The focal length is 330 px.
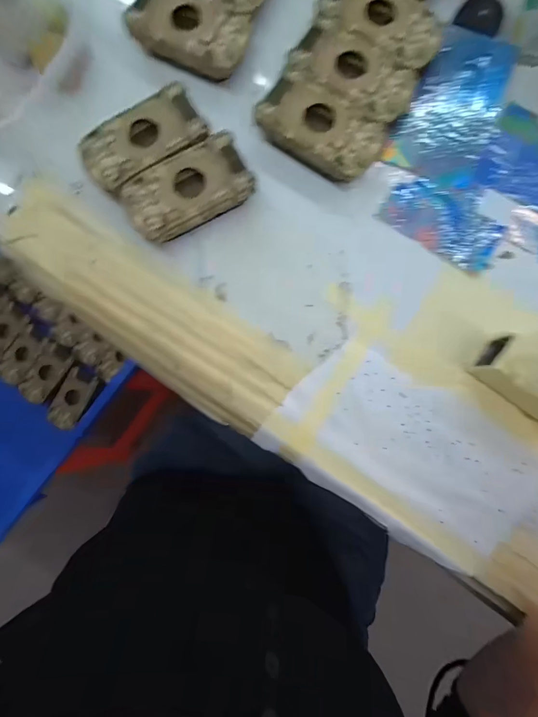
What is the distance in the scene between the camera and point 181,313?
25.2 centimetres

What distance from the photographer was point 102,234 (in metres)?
0.264

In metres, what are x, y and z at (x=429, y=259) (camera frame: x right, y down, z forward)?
(0.124, -0.077, 0.254)

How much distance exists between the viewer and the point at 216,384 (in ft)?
0.806

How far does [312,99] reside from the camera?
248mm

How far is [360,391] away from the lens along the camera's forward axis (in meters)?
0.251

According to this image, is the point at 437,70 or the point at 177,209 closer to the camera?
the point at 177,209

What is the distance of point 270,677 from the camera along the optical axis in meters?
0.173

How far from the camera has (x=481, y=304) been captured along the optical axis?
25.5 centimetres

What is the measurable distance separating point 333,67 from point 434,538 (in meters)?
0.358

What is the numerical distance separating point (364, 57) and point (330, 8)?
0.049 m

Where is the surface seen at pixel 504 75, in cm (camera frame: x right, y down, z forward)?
(19.1, -23.0, 26.7)

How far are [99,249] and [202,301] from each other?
95 mm

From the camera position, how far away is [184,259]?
0.855 ft

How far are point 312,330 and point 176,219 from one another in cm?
13.1

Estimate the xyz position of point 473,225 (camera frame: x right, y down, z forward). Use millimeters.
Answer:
(162, -105, 261)

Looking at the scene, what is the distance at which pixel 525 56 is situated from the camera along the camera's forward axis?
26.8 cm

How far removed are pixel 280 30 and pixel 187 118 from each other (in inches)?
5.09

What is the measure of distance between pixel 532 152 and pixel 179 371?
33.7 cm
